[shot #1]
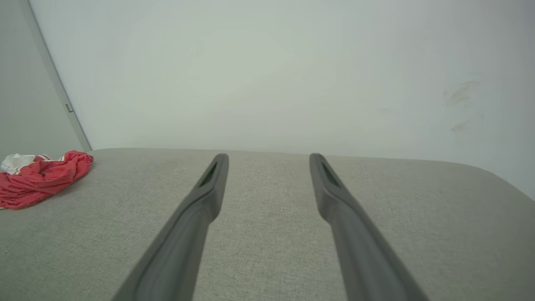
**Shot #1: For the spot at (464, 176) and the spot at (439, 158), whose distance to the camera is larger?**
spot at (439, 158)

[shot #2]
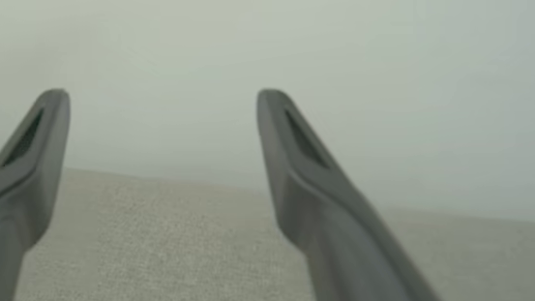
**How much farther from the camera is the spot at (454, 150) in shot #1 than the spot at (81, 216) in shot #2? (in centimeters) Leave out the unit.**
18.1

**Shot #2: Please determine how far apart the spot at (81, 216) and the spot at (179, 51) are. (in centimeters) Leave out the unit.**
26.0

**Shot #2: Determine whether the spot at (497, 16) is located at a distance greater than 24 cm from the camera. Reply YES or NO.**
YES

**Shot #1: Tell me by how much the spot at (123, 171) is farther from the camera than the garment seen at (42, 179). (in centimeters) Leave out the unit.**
9.6

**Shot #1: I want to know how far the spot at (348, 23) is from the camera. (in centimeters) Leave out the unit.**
51.5

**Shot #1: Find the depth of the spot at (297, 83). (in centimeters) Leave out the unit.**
60.2

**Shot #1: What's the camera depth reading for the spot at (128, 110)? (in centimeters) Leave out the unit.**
78.7

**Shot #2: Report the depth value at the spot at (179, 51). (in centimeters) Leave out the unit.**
57.2

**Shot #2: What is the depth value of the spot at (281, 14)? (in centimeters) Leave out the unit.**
54.5

